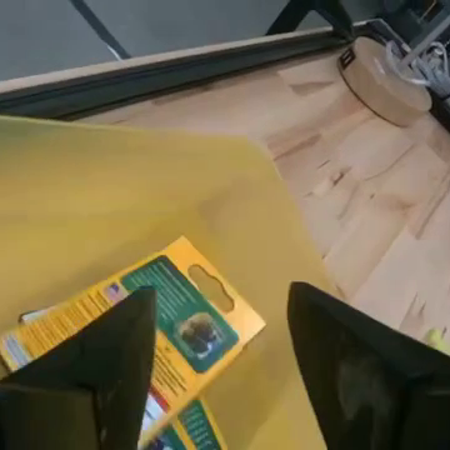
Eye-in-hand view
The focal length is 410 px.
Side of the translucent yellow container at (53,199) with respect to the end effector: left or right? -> left
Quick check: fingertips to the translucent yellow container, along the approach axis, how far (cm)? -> 13.0
